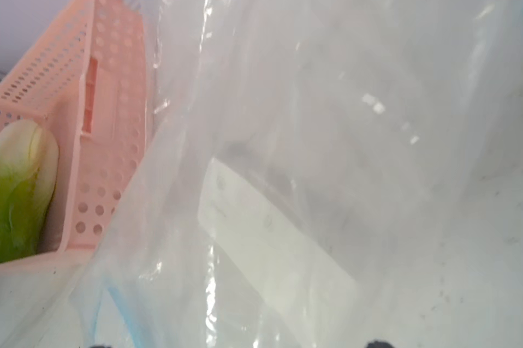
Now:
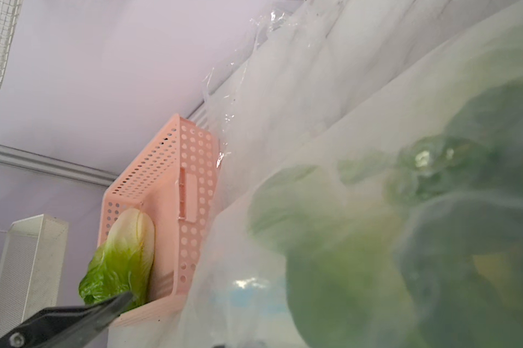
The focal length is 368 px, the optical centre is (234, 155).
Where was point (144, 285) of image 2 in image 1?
[35, 225]
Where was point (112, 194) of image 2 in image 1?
[0, 99]
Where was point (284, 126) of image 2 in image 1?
[257, 10]
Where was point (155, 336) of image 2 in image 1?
[47, 292]
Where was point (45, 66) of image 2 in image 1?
out of view
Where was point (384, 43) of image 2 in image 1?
out of view
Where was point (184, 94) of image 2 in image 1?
out of view
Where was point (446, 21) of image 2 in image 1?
out of view
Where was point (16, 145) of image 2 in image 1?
out of view
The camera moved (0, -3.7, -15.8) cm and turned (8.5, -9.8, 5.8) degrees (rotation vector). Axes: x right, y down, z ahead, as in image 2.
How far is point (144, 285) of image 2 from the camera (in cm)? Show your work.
Match in image 1: (35, 225)
Lens distortion: small, but non-square pixels can throw off triangulation
Estimated depth ≈ 65.9 cm
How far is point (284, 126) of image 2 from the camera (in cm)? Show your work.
Match in image 1: (257, 10)
Lens distortion: small, but non-square pixels can throw off triangulation
Estimated depth ≈ 47.8 cm
